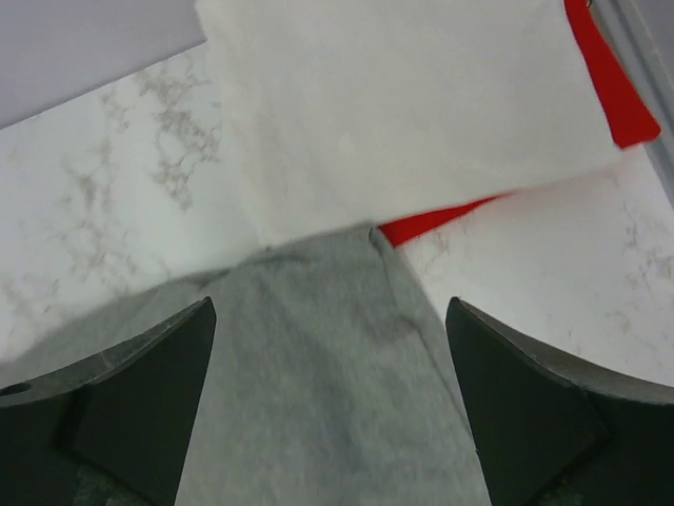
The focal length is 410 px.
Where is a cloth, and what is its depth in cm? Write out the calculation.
Location: (380, 111)
Endpoints: (225, 125), (577, 50)
Size in the image = √((577 − 225)² + (125 − 50)²) = 360 px
Actual size ≈ 26.1 cm
Distance from the camera = focal length × actual size ÷ size in the image = 410 × 26.1 ÷ 360 = 29.7 cm
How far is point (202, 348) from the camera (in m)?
0.137
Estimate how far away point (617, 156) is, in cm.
27.9
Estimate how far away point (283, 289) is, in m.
0.339
